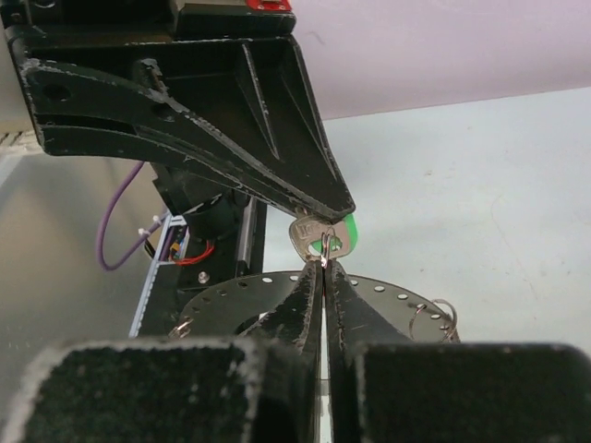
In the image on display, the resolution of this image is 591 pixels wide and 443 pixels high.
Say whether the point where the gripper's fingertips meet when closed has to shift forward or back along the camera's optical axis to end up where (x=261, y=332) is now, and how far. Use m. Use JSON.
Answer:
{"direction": "back", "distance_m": 0.069}

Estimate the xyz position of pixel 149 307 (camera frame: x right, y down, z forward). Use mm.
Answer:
(-177, 105, 496)

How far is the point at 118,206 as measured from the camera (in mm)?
644

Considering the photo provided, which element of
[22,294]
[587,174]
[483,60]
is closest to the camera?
[587,174]

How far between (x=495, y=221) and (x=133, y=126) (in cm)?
46.4

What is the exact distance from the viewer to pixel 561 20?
62.8 centimetres

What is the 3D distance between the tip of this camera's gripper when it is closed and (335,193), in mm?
33

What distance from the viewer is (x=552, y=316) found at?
1.298ft

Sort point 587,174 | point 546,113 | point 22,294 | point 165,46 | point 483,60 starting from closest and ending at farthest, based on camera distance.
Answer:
point 165,46 < point 587,174 < point 22,294 < point 546,113 < point 483,60

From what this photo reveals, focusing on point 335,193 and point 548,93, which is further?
point 548,93

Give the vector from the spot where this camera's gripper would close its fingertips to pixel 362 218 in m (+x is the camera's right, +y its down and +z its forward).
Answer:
(0.080, -0.022, 0.387)

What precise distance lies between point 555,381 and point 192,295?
0.489 m

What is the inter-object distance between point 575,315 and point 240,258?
38.8 cm

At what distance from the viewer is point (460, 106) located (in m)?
0.665

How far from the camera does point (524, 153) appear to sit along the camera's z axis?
1.845ft

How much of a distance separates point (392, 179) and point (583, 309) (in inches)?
11.33

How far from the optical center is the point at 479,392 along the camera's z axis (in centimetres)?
3.0

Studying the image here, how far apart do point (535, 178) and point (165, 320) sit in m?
0.518

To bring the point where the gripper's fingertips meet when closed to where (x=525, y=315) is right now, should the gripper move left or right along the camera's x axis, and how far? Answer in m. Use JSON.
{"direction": "right", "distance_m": 0.233}

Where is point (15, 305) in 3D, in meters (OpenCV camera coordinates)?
(-0.365, 0.111, 0.544)

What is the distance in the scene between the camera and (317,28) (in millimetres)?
662

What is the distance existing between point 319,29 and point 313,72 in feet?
0.252

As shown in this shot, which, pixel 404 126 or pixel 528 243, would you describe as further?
pixel 404 126

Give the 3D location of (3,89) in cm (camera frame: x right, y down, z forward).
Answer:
(-10.5, -4.8, 15.1)

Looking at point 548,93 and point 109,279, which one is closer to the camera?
point 109,279

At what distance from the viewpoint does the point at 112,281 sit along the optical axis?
540 mm

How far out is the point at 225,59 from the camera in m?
0.160
